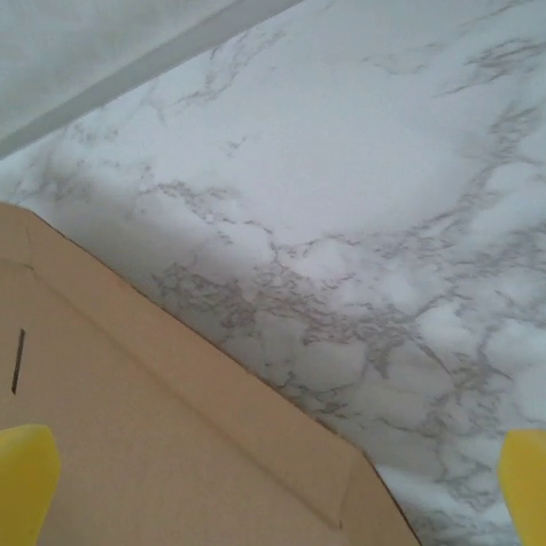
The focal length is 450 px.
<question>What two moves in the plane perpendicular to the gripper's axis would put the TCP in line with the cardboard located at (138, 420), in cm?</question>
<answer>8.5 centimetres to the left, 12.1 centimetres down.</answer>
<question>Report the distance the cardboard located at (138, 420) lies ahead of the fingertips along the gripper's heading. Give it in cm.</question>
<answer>13.9 centimetres.</answer>
